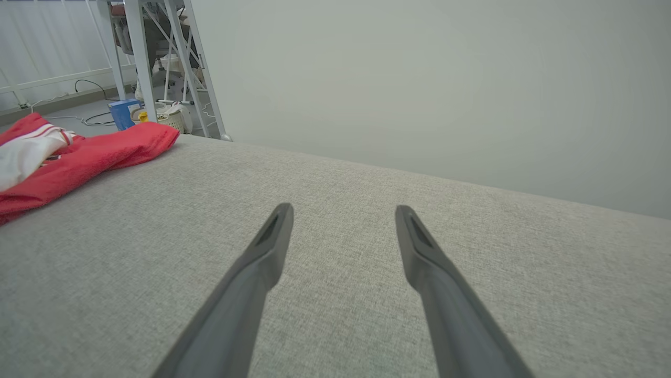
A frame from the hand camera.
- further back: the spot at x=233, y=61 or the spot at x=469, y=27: The spot at x=233, y=61.
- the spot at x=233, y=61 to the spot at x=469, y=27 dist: 459 millimeters.
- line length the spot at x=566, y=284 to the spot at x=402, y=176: 151 millimeters.
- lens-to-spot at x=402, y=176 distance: 263 millimeters.
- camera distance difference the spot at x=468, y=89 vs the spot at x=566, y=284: 226 millimeters.
